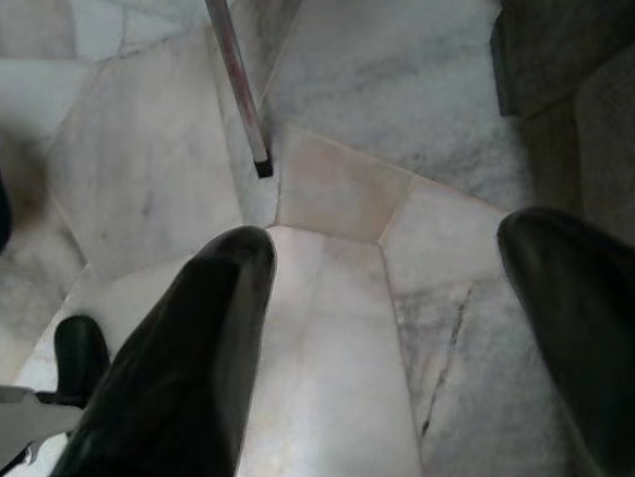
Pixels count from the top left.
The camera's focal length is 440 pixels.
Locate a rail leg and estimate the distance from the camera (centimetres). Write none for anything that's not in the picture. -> x=237, y=83, 49.9 cm
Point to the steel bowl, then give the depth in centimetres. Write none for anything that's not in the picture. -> none
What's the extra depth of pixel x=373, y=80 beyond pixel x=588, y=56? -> That's about 23.4 cm.
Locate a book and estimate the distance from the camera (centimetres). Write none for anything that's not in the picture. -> none
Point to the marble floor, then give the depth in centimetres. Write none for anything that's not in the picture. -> x=330, y=259, 64.3 cm
